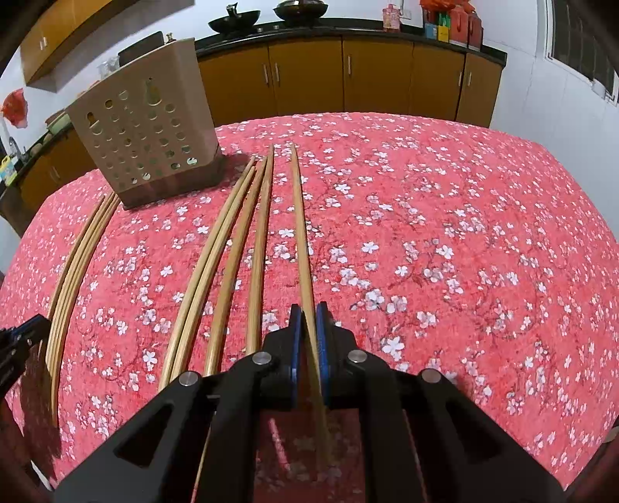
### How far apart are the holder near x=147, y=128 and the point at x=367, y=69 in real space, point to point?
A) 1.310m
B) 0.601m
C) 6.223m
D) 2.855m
A) 1.310m

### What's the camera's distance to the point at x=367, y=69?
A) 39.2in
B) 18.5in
A) 39.2in

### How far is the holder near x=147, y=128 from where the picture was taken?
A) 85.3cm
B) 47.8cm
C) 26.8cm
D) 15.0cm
D) 15.0cm

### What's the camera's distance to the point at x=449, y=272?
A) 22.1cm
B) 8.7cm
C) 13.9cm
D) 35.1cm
C) 13.9cm

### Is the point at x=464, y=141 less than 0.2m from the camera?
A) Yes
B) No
B) No

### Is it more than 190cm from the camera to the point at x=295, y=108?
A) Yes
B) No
B) No

